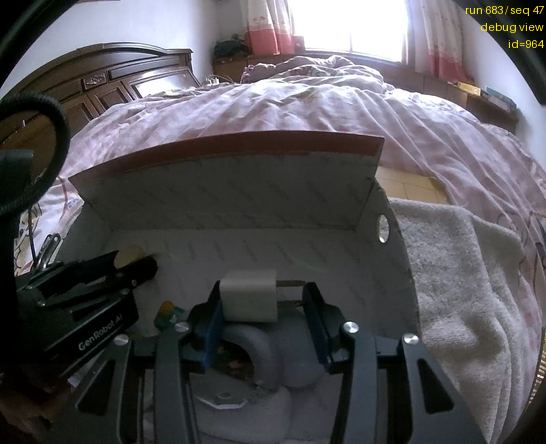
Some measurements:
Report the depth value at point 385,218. 11.0 cm
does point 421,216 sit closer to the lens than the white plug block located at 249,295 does No
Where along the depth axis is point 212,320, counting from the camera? 8.4 cm
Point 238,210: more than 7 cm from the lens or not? Yes
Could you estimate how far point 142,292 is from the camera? 15.3 cm
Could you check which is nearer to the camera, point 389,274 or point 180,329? Point 180,329
